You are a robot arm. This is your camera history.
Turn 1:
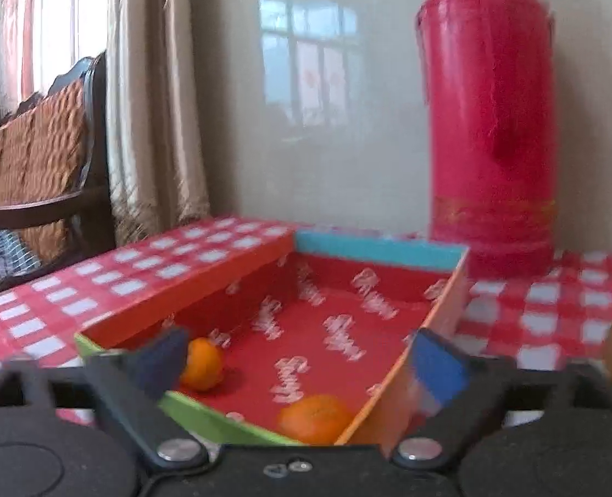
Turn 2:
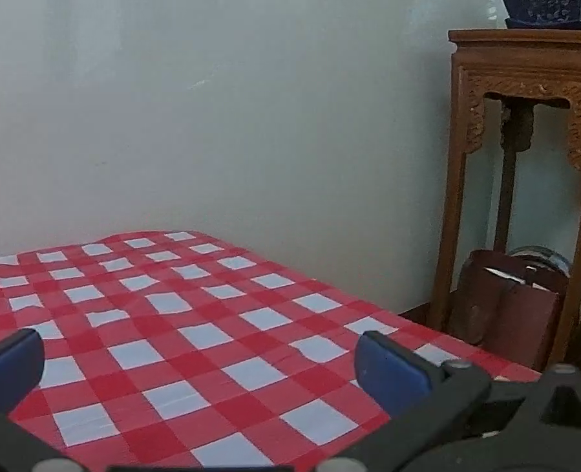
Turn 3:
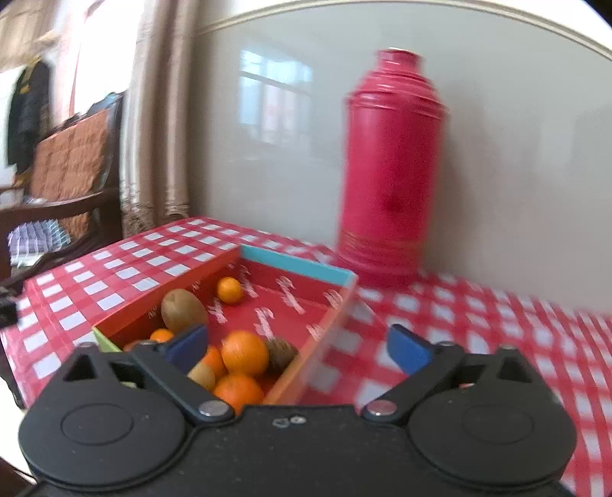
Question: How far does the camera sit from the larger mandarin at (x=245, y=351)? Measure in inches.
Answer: 8.6

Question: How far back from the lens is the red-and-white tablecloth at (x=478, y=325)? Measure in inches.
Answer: 13.1

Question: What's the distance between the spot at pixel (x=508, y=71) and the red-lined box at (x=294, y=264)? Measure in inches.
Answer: 20.1

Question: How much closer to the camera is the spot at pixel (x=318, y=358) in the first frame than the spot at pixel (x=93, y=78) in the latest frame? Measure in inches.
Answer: 31.1

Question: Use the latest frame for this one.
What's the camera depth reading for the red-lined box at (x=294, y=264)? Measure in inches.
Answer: 14.4

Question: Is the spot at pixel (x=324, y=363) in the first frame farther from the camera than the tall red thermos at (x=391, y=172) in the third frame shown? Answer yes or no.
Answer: No

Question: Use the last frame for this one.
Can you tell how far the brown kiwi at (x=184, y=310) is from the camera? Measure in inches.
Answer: 10.1

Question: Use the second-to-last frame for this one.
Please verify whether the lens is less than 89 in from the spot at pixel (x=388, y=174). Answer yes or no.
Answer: Yes

